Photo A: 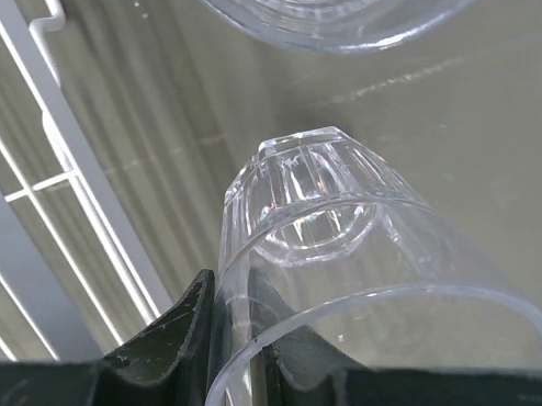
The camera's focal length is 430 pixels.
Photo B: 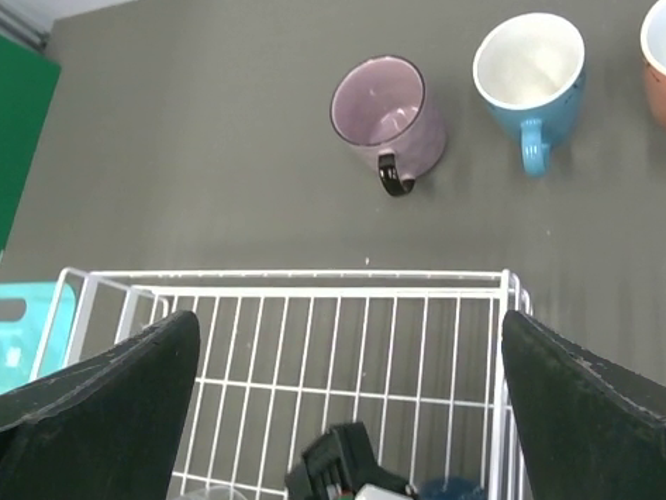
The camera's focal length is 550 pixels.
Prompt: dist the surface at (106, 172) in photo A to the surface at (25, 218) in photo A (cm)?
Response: 4.9 cm.

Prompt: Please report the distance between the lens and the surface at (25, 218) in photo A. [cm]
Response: 20.0 cm.

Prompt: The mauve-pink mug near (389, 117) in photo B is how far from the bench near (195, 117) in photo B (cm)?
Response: 26.7 cm.

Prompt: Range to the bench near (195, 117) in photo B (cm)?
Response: 69.5 cm.

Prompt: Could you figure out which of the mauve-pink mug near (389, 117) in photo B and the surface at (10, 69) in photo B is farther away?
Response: The surface at (10, 69) in photo B.

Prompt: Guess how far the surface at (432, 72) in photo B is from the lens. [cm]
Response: 56.4 cm.

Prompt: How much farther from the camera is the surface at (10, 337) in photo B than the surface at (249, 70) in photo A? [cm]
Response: 54.2 cm.

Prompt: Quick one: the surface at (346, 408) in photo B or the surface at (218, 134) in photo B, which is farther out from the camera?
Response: The surface at (218, 134) in photo B.

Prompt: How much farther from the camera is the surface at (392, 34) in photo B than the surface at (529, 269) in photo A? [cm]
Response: 39.0 cm.

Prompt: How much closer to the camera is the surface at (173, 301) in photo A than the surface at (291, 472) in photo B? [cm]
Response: 10.4 cm.

